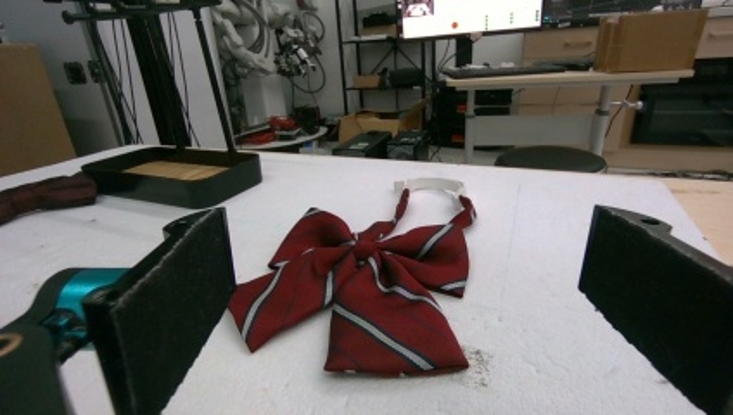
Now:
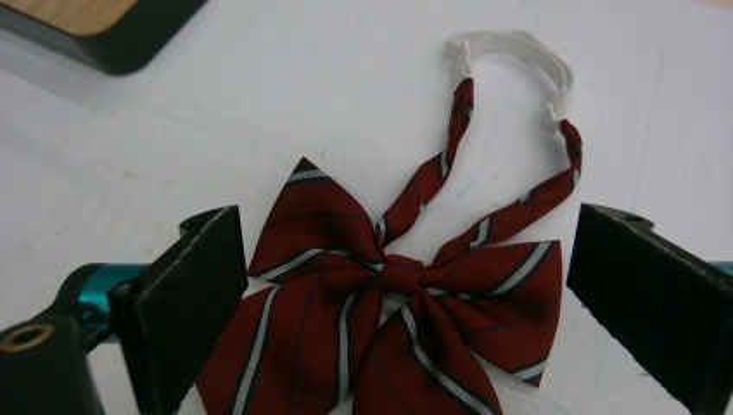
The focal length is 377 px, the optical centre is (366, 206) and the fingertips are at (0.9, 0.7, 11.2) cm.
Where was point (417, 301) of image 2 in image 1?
[378, 256]
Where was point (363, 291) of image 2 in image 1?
[344, 257]
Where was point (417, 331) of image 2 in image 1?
[378, 270]
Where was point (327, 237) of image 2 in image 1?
[322, 241]
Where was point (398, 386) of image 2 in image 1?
[365, 292]
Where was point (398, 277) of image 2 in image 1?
[364, 245]
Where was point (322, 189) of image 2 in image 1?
[320, 216]
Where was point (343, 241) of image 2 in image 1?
[332, 239]
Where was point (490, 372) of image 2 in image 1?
[430, 295]
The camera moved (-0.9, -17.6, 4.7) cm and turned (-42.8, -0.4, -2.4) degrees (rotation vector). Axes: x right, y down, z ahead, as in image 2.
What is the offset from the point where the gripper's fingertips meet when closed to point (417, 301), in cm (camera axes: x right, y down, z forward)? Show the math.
In image 1: (378, 256)
Lens distortion: small
Corrected for the turn = (378, 256) rotated by (42.8, 0.4, 2.4) degrees = (388, -60)
Parallax in y = -60 - 301 = -361 px
Pixels from centre = -60 - 206 = -266 px
Depth = (focal length * move down - pixels from centre * move ahead) / parallax = (377 * (-17.6) - (-266) * 4.7) / (-361) = (-6635.2 - (-1250.2)) / (-361) = -5385 / (-361) = 14.9 cm
Right of the camera = (x - centre x) * depth / focal length = (417 - 366) * 14.9 / 377 = 2.0 cm
Down from the camera = (y - centre y) * depth / focal length = (301 - 206) * 14.9 / 377 = 3.8 cm
Offset = (right, down, depth) - fingertips = (2.0, 3.8, 14.9) - (0.9, 0.7, 11.2) = (1.1, 3.1, 3.7) cm
Would closing now pinch that exact spot? no
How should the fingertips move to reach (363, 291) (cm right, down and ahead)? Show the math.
In image 1: (344, 257)
Lens distortion: small
Corrected for the turn = (344, 257) rotated by (42.8, 0.4, 2.4) degrees = (347, -60)
Parallax in y = -60 - 291 = -351 px
Pixels from centre = -60 - 206 = -266 px
Depth = (focal length * move down - pixels from centre * move ahead) / parallax = (377 * (-17.6) - (-266) * 4.7) / (-351) = (-6635.2 - (-1250.2)) / (-351) = -5385 / (-351) = 15.3 cm
Right of the camera = (x - centre x) * depth / focal length = (363 - 366) * 15.3 / 377 = -0.1 cm
Down from the camera = (y - centre y) * depth / focal length = (291 - 206) * 15.3 / 377 = 3.4 cm
Offset = (right, down, depth) - fingertips = (-0.1, 3.4, 15.3) - (0.9, 0.7, 11.2) = (-1.0, 2.7, 4.1) cm
Would closing now pinch that exact spot? no
